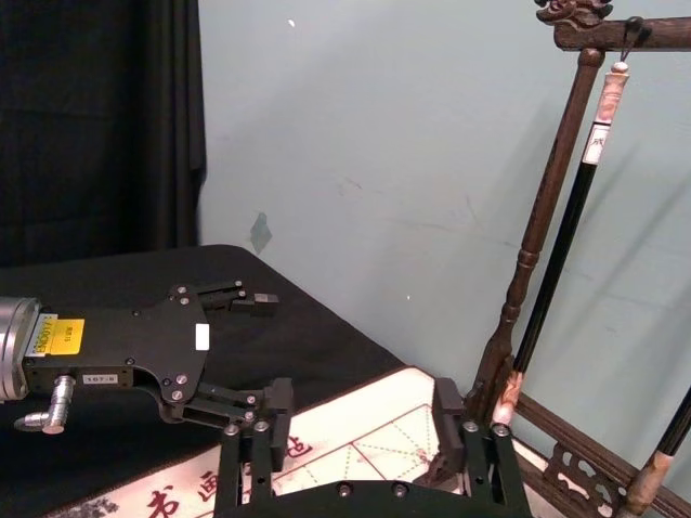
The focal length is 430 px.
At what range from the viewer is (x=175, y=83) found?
0.785m

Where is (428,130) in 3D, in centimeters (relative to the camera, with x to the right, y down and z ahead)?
(8.7, -13.6, 45.0)

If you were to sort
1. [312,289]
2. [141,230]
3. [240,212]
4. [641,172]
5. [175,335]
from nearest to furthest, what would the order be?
[175,335] → [641,172] → [312,289] → [240,212] → [141,230]

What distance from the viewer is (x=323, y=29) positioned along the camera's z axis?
548 millimetres

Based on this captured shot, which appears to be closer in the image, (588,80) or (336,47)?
(588,80)

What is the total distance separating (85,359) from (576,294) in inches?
13.96

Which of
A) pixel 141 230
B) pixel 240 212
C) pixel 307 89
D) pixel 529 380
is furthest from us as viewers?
pixel 141 230

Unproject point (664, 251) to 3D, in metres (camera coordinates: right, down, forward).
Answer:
(0.230, -0.005, 0.306)

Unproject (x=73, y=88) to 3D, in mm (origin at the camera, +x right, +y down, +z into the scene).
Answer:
(-492, -309, 761)

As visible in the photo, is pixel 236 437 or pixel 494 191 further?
pixel 494 191

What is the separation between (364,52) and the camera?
500mm

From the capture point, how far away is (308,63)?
580mm

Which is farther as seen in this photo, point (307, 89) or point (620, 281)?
point (307, 89)

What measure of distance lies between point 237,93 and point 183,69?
14.5 centimetres

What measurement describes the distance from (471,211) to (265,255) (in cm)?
40.9

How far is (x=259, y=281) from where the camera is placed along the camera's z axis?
64.2 centimetres

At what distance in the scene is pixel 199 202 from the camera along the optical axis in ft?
3.014

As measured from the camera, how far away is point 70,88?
2.488ft

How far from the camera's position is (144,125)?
0.831 m

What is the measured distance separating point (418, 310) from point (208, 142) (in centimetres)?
58.1

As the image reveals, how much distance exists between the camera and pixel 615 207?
0.325 m

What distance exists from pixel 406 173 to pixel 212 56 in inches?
20.42

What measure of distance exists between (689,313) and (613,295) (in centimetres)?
4.8
